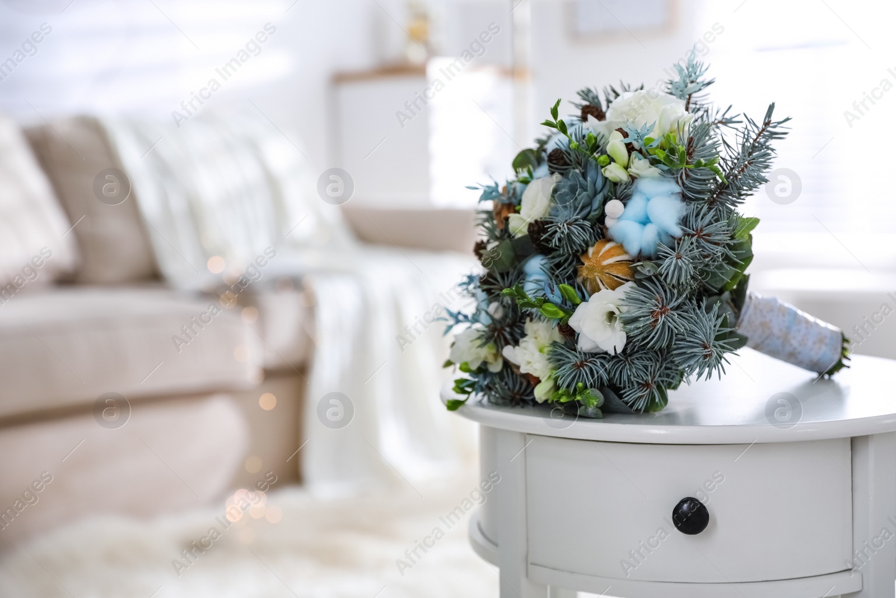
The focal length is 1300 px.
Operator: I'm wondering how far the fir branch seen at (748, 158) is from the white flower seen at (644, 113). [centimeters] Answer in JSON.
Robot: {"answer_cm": 8.7}
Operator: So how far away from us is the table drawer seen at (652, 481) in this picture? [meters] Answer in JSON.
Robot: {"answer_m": 0.973}
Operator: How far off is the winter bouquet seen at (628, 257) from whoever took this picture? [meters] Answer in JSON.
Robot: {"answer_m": 0.980}
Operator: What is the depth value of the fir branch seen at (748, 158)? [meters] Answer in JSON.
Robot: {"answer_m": 0.993}
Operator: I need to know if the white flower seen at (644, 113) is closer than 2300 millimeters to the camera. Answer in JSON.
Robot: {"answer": true}
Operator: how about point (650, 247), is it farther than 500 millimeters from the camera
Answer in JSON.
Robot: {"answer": true}
